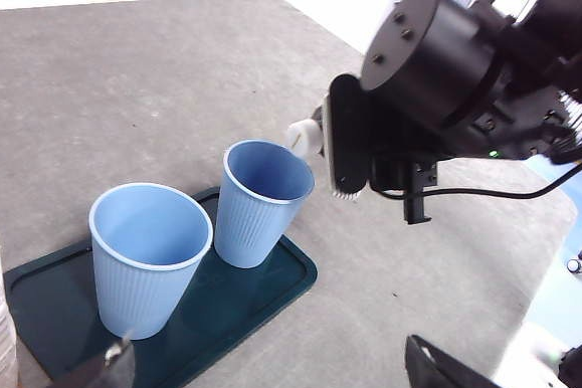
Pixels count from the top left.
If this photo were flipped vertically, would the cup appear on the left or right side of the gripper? left
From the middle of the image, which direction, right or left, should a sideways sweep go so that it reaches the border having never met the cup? right
